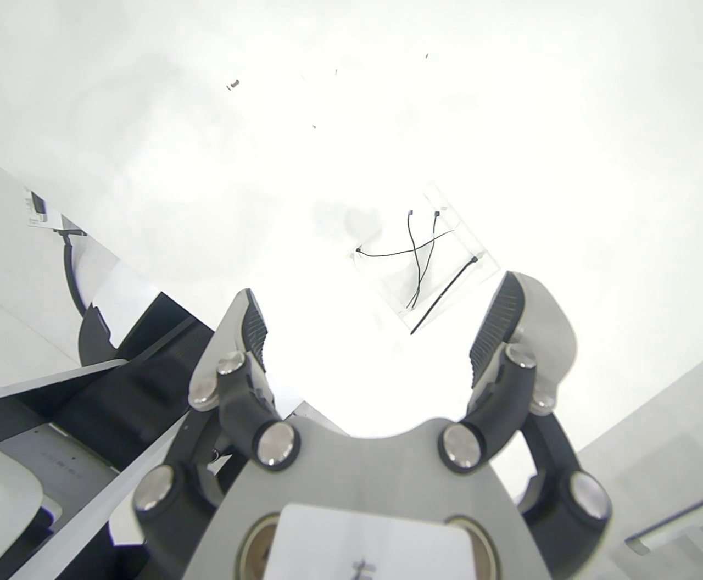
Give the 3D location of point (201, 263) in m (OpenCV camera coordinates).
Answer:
(-0.177, -0.008, 0.253)

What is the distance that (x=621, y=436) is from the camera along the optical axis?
112.6 centimetres

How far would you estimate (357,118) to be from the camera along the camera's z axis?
218 mm

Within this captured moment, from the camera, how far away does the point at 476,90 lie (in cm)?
20.8

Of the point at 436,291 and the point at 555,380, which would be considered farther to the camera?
the point at 436,291

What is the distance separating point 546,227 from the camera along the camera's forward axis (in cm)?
23.0

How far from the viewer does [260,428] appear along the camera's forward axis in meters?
0.064

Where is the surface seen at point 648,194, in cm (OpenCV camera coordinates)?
(24.7, -6.8, 21.9)

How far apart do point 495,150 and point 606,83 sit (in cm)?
9.8

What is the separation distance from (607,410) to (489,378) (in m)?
0.313

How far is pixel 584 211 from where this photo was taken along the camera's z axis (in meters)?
0.225

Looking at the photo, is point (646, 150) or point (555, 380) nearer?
point (555, 380)

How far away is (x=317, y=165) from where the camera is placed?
0.228 metres

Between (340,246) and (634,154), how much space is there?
27.2 cm

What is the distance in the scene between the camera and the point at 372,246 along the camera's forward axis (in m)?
0.241

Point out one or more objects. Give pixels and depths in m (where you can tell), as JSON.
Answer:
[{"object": "pale square sheet", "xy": [464, 227], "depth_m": 0.233}, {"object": "thicker tie", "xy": [441, 296]}]

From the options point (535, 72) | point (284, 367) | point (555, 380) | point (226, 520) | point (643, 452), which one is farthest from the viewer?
point (643, 452)

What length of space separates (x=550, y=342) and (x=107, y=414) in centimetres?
75.8
